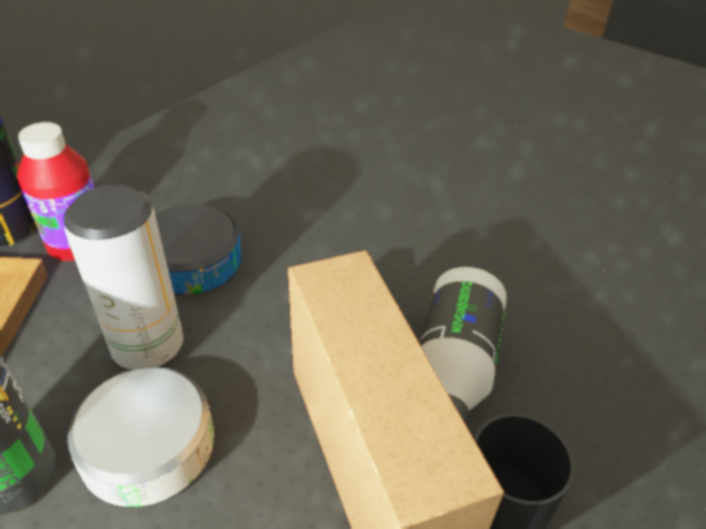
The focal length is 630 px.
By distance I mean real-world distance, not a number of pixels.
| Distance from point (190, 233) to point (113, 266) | 0.139m |
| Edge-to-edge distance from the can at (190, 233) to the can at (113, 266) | 0.025m |
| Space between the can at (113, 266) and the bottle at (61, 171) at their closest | 0.097m |
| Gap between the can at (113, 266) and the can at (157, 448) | 0.020m |
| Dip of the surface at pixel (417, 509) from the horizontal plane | 0 degrees |
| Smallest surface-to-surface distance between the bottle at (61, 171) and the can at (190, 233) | 0.041m |
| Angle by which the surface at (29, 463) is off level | 90 degrees |
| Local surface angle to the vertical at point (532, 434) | 0 degrees |
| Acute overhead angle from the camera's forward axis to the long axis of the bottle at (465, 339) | 15 degrees |
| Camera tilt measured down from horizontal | 43 degrees |
